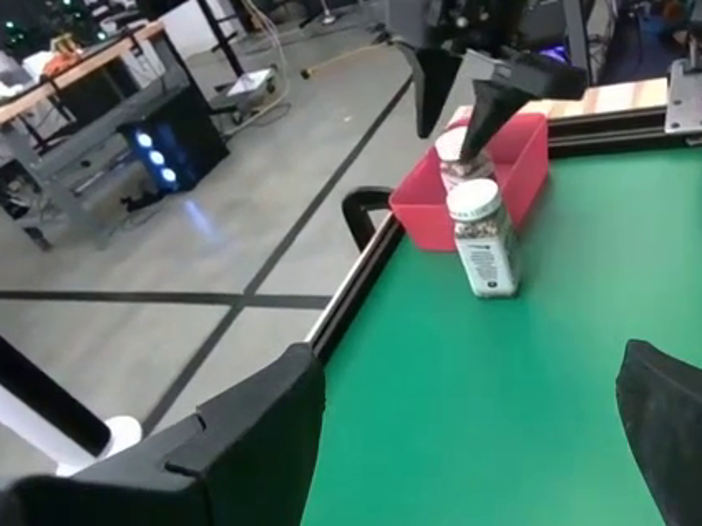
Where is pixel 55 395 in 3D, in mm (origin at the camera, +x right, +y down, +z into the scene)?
(-934, 426, 1828)

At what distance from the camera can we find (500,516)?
0.343m

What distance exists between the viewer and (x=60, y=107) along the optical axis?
3.580 m

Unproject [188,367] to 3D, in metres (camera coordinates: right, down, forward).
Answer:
(-0.623, 0.408, 2.172)

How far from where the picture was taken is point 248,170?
11.910ft

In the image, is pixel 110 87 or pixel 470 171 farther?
pixel 110 87

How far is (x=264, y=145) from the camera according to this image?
3.880 meters

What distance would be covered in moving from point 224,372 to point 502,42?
185.6 centimetres

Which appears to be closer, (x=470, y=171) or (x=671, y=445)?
(x=671, y=445)

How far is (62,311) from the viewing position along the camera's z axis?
3.062m

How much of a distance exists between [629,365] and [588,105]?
0.726 metres

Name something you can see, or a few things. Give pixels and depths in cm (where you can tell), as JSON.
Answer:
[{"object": "white-capped glass spice bottle", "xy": [483, 238]}, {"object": "pink plastic bin", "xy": [523, 161], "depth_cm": 56.0}]

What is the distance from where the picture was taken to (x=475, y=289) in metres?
0.504

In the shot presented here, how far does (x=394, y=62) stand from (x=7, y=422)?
3531 millimetres

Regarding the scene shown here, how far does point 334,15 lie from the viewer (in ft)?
18.980

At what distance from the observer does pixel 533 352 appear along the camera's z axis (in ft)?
1.429

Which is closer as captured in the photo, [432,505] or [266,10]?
[432,505]

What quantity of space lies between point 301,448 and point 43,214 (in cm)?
435.8
